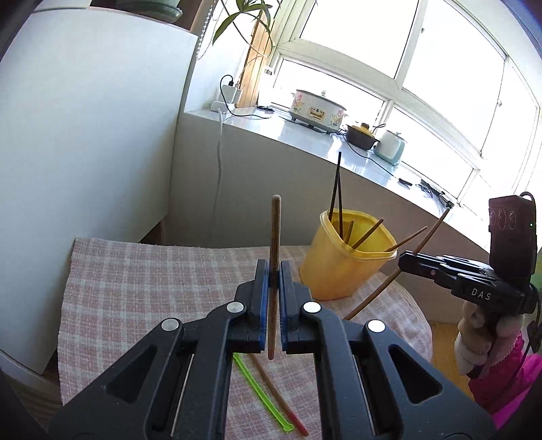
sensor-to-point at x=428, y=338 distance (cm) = 30.7
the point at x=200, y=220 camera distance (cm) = 56.6
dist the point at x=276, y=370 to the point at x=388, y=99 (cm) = 125.4
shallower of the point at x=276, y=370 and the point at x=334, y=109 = point at x=276, y=370
